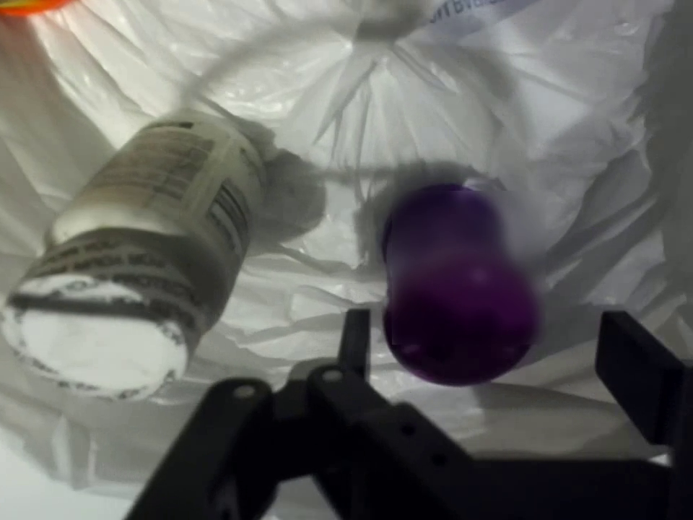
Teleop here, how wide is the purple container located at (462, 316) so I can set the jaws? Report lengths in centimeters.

4.0 cm

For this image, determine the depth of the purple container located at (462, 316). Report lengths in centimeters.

14.8 cm

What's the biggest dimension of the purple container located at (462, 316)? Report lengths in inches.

2.6 in

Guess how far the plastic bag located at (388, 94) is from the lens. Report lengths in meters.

0.159 m

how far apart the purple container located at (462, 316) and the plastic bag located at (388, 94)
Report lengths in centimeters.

7.0 cm

